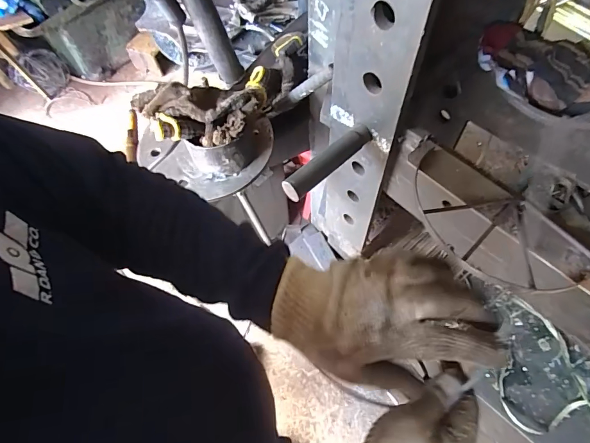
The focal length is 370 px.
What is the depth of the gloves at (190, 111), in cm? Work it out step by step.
Edge pixels: (130, 109), (265, 87)
True size ≈ 21.3 cm
Apparent size = √((265 − 130)² + (109 − 87)²) = 137 px
Distance = focal length × true size / apparent size = 370 × 21.3 / 137 = 57.5 cm
